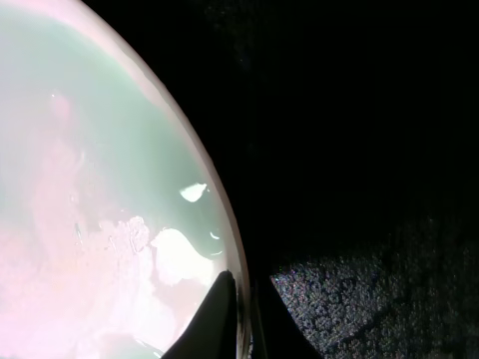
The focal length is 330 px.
Relative to my gripper, is the wet plate at (x=50, y=199) on the left or the right? -> Left.
by how far is the wet plate at (x=50, y=199) above or below the gripper axis in the wrist cam image -> Up 2.0 centimetres.
